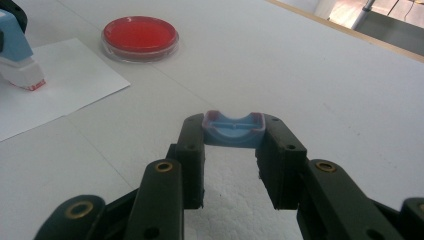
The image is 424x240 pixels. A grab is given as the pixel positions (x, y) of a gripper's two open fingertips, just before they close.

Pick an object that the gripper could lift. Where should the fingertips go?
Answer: [[97, 43], [182, 42]]

